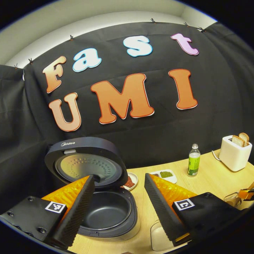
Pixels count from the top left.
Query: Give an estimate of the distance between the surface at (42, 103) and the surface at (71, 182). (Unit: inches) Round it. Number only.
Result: 36
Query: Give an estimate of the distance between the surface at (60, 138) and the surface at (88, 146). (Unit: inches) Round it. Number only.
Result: 36
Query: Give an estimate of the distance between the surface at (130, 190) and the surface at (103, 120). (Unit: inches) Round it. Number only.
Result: 21
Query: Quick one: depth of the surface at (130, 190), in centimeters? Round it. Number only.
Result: 53
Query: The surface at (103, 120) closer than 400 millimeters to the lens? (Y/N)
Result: N
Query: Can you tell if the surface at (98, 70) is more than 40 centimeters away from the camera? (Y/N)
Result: Y
